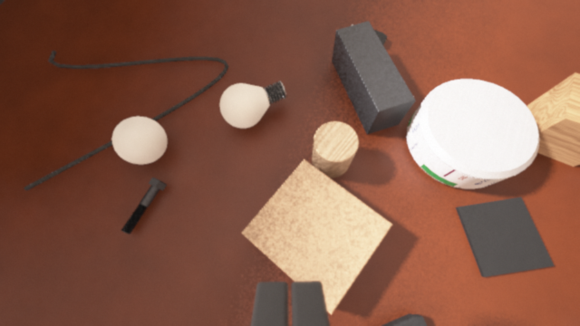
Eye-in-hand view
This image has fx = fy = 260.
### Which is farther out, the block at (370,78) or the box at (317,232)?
The block.

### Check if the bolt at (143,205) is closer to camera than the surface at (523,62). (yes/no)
Yes.

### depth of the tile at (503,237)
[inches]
7.5 inches.

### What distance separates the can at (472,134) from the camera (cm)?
18.7 centimeters.

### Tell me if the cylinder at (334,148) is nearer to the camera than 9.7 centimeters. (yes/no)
No.

